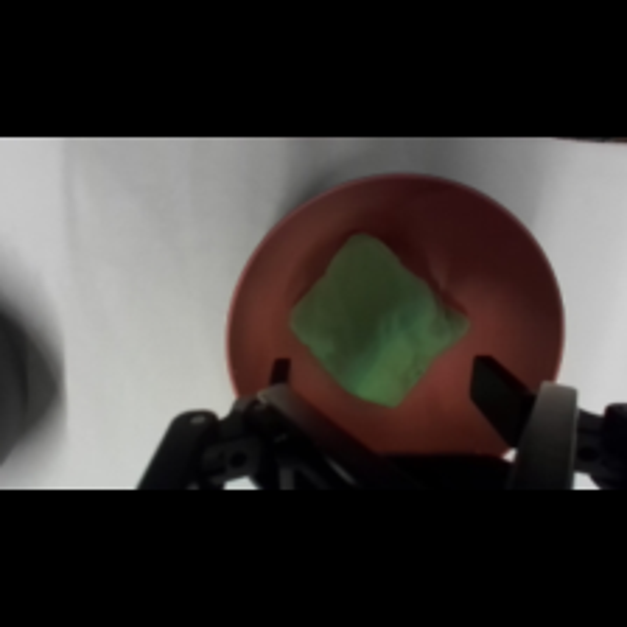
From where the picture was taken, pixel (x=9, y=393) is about 0.213 meters away.
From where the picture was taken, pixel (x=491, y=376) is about 0.133 meters away.
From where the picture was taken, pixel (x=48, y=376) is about 0.247 meters away.
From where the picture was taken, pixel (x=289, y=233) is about 0.180 meters away.
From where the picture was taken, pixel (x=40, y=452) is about 0.260 meters away.
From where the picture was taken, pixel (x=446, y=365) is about 0.233 meters away.
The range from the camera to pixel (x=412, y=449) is 0.217 meters.
